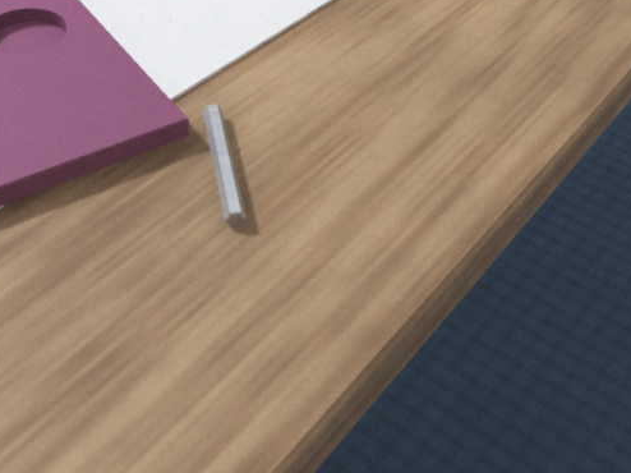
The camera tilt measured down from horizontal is 46°.
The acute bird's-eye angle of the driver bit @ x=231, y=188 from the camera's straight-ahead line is 17°.
